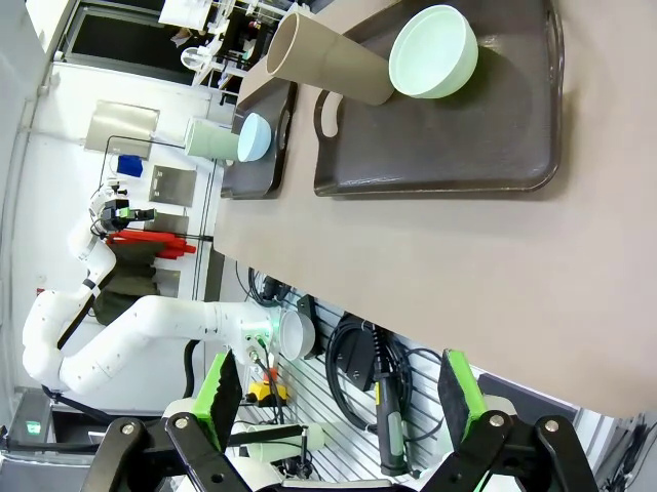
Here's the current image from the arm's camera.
Estimate how far from the lens the point at [12, 199] is. -> 3.08 m
Estimate how far from the lens the point at [10, 283] is. -> 3.19 m
Estimate how far from the lens the point at [59, 242] is. -> 3.48 m
Estimate how far from the lens the point at [464, 317] is. -> 0.35 m
Estimate how far from the lens the point at [125, 449] is. -> 0.08 m
Estimate how far from the lens the point at [158, 185] is. -> 3.97 m
distance from camera to the point at [514, 77]? -> 0.31 m
